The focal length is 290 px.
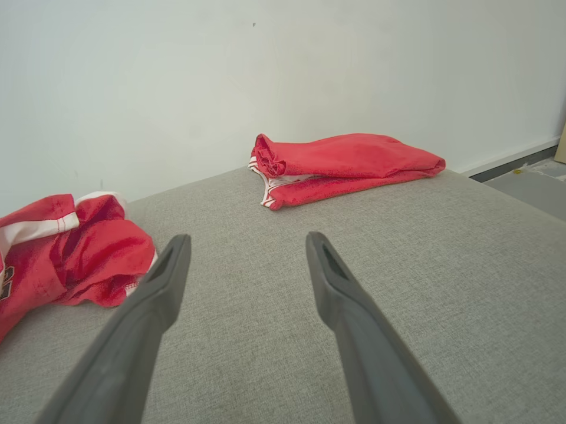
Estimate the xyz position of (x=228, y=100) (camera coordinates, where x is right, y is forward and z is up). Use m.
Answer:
(-0.108, 0.577, 0.220)

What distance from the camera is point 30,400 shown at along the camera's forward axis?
0.166m

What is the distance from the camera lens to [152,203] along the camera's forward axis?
1.320ft

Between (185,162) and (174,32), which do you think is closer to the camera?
(174,32)

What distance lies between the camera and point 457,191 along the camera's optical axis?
0.314 meters

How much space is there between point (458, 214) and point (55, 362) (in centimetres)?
35.9

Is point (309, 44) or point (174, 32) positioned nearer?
point (174, 32)

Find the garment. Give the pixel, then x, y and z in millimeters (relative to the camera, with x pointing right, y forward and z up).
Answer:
[17, 277], at (-223, 214, -54)

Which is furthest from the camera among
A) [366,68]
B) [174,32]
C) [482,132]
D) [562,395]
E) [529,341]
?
[482,132]

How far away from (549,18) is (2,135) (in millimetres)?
1231

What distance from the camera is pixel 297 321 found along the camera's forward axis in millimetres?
199

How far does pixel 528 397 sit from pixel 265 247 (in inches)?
7.88

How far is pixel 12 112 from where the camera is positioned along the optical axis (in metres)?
0.464

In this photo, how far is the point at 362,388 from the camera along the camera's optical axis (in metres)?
0.063

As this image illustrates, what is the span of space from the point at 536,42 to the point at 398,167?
2.466 feet

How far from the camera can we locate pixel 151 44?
1.638 ft

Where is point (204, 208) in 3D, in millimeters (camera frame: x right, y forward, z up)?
(-98, 353, 5)

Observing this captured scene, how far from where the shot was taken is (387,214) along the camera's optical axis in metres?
0.290
